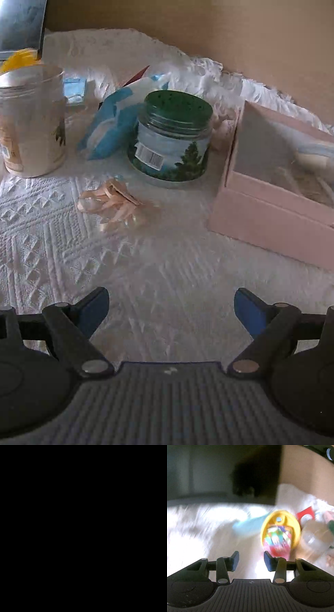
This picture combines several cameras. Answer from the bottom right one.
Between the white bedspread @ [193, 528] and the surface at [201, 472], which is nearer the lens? the surface at [201, 472]
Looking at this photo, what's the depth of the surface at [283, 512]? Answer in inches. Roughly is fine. 8 in
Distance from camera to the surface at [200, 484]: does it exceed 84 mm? yep
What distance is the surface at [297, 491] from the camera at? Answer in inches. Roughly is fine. 13 in
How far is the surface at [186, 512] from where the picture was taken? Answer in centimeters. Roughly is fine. 25 cm
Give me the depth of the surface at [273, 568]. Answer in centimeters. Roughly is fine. 10 cm
